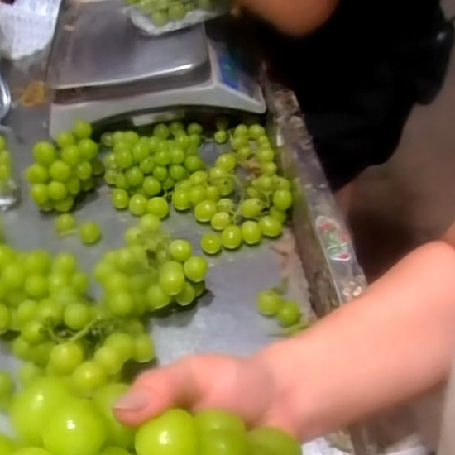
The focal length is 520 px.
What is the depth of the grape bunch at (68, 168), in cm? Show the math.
Edges: (67, 130), (66, 213)
True span ~ 11.3 cm
Apparent span = sqrt((67 - 66)**2 + (213 - 130)**2) = 83 px
Depth = focal length * true span / apparent span = 520 * 11.3 / 83 = 70.8 cm
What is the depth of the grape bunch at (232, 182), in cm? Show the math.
Edges: (223, 128), (270, 239)
True span ~ 16.5 cm
Apparent span = sqrt((270 - 223)**2 + (239 - 128)**2) = 121 px
Depth = focal length * true span / apparent span = 520 * 16.5 / 121 = 70.9 cm
